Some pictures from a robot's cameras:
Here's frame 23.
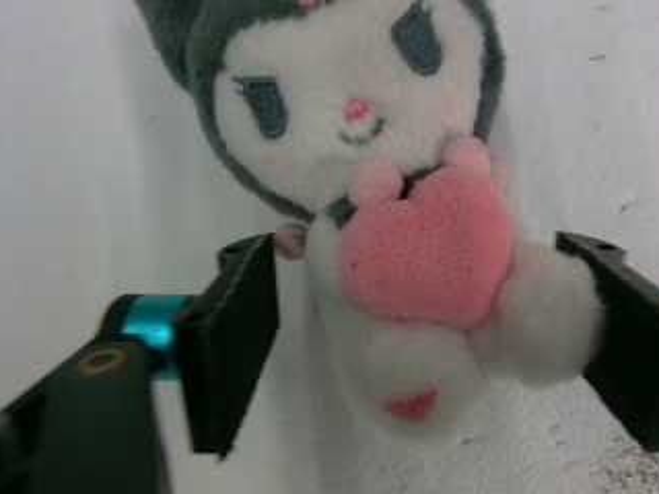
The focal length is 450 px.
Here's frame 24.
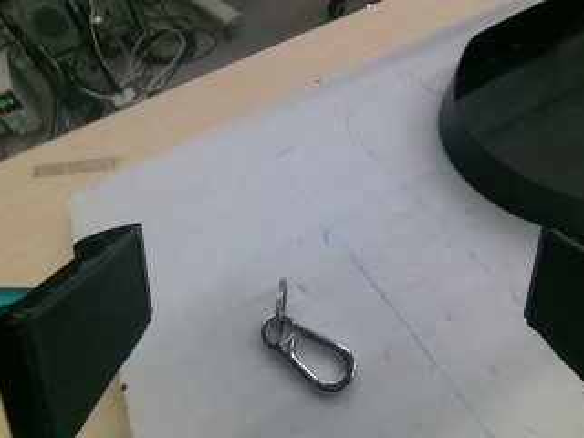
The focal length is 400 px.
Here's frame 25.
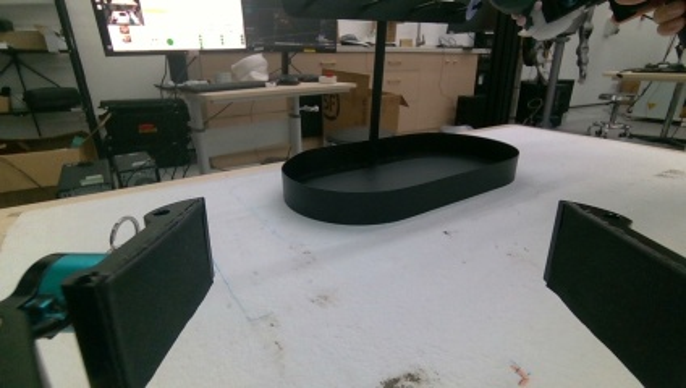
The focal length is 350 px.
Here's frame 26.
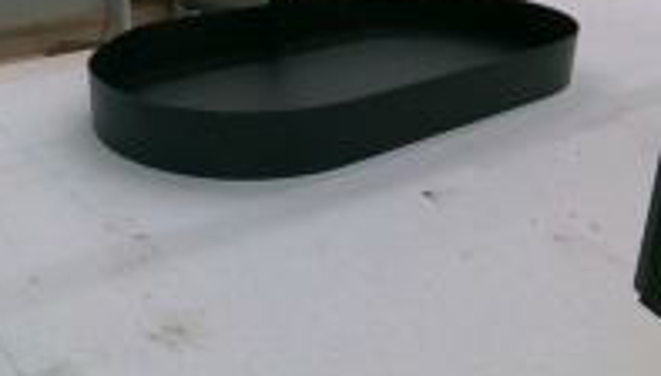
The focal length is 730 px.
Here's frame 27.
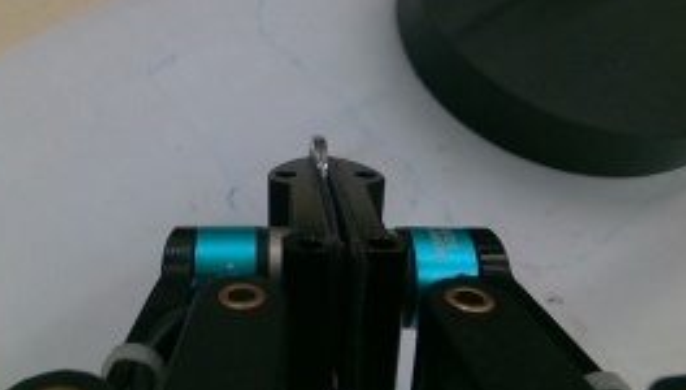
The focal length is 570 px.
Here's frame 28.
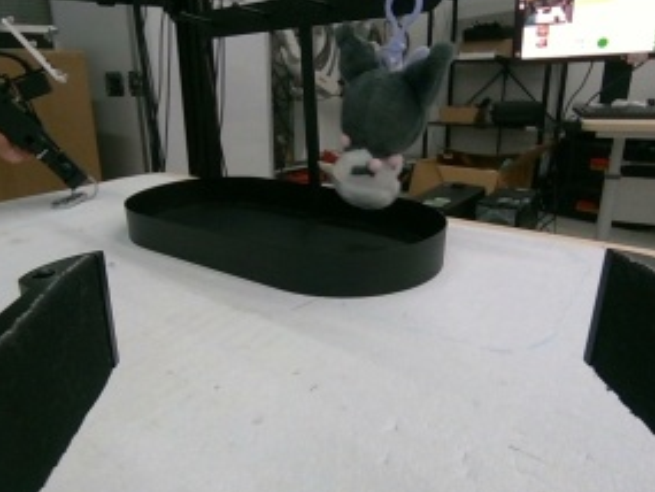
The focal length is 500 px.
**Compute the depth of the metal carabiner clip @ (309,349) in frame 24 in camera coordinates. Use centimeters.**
About 19.2 cm

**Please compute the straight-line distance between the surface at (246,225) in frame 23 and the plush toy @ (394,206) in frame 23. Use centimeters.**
About 6.6 cm

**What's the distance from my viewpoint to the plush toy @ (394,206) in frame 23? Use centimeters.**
About 7.2 cm

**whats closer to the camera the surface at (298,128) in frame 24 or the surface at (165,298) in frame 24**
The surface at (165,298) in frame 24

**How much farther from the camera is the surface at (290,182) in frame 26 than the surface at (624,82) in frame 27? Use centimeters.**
5.3 cm

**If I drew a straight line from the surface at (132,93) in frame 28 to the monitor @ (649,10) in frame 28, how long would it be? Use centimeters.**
About 191.7 cm

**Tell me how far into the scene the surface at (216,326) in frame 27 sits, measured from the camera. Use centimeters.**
About 6.6 cm

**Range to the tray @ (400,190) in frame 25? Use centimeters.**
About 29.9 cm

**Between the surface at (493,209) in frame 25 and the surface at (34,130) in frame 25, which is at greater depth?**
The surface at (34,130) in frame 25

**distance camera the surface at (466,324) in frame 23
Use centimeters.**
About 6.9 cm

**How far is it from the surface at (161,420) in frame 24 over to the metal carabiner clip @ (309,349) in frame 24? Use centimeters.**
About 7.5 cm

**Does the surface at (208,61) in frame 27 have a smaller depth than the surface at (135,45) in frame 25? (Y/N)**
Y

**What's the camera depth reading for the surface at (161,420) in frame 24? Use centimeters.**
About 18.1 cm

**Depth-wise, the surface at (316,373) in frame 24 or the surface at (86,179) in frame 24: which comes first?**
The surface at (316,373) in frame 24

